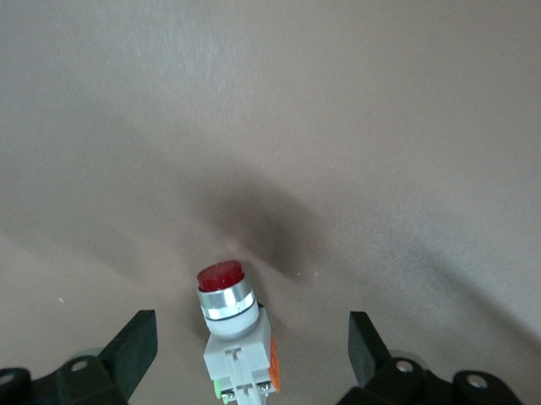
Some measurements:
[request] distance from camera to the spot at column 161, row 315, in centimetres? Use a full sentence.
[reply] The distance between the lens and the spot at column 161, row 315 is 19.2 centimetres.
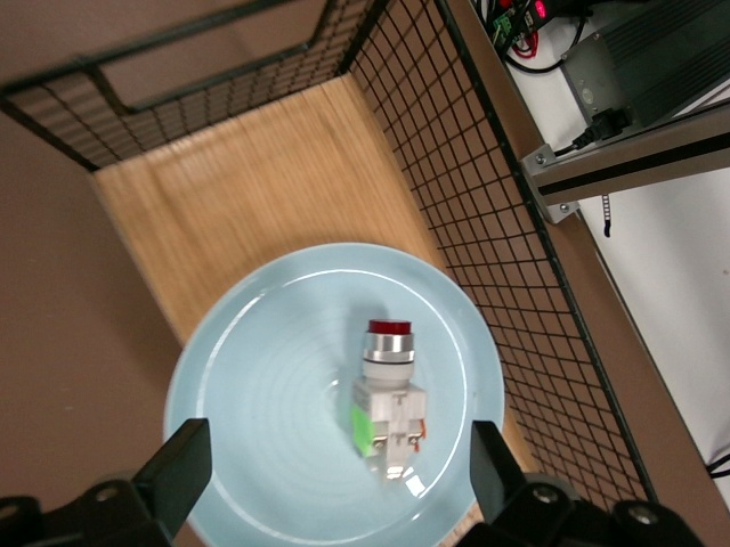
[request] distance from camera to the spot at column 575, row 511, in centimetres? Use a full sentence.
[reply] The distance between the lens and the spot at column 575, row 511 is 10.0 centimetres.
